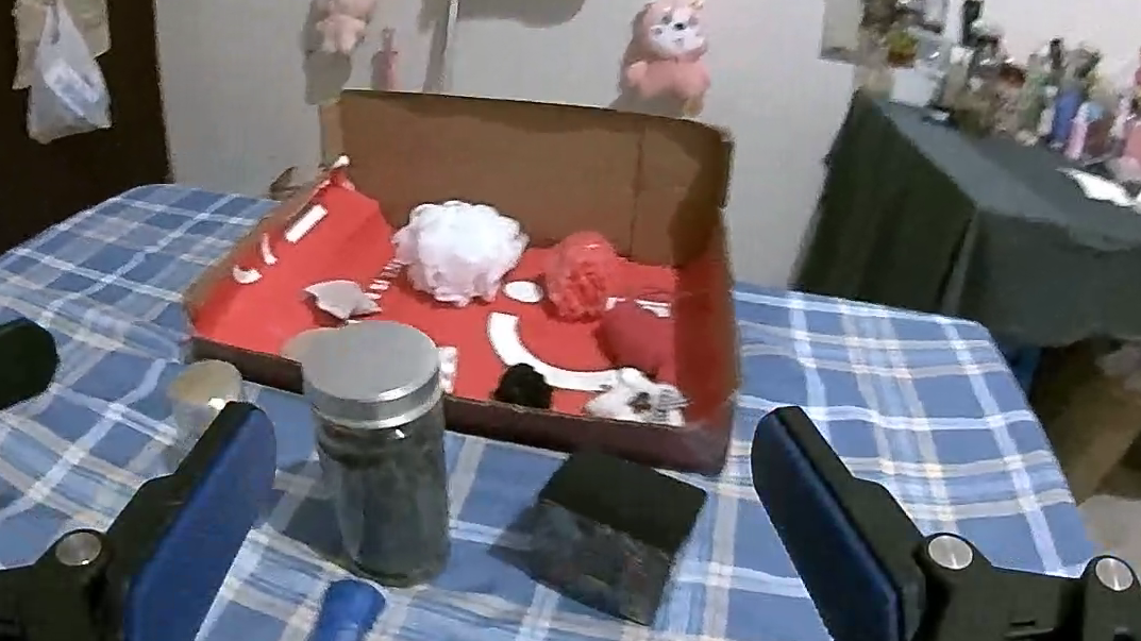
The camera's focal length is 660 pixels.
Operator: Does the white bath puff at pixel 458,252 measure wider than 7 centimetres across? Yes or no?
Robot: Yes.
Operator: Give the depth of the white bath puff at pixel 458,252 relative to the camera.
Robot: 50.1 centimetres.
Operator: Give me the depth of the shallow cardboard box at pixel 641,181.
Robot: 56.4 centimetres.
